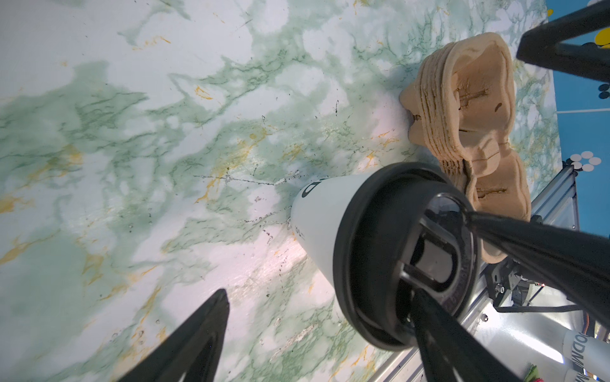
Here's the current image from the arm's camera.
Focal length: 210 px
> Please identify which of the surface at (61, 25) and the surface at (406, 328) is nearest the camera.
The surface at (406, 328)
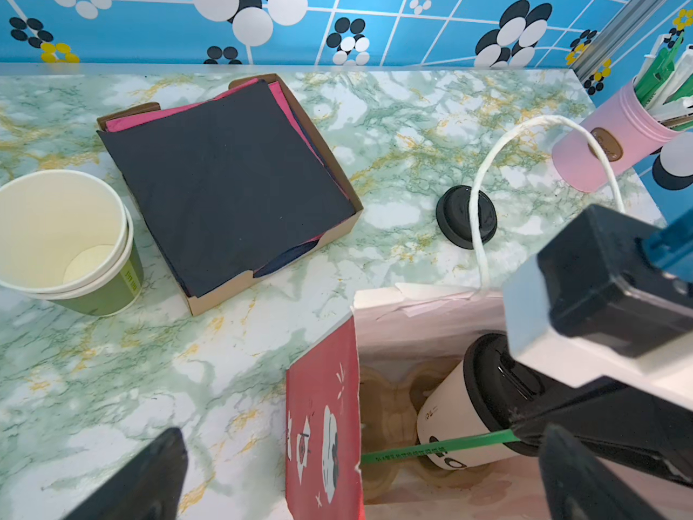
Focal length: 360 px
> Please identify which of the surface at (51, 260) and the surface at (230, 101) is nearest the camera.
The surface at (51, 260)
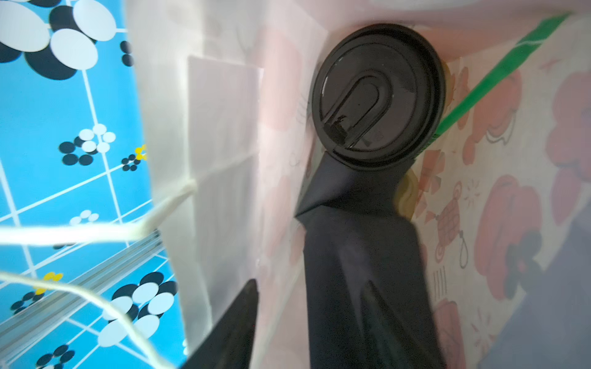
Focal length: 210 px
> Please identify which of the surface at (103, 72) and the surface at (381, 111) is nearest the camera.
The surface at (381, 111)
